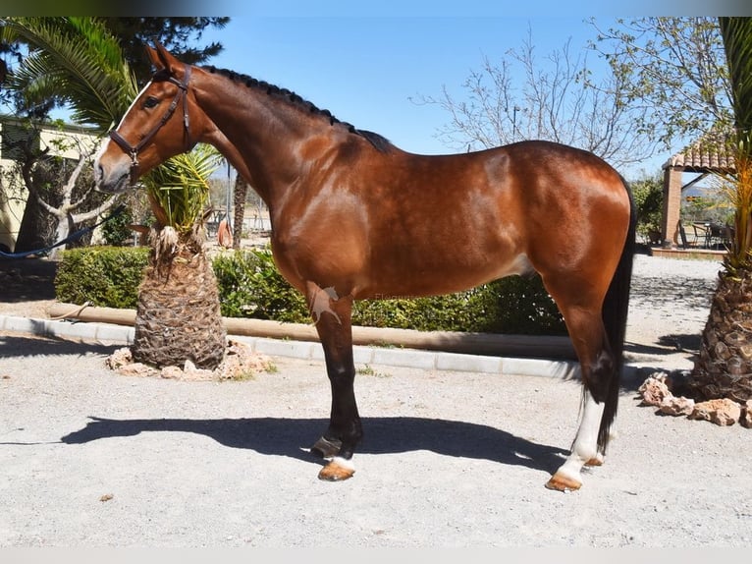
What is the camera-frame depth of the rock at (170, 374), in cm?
646.9
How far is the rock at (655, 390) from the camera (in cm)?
553.1
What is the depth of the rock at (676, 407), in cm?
526.6
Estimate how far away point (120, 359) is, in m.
6.85
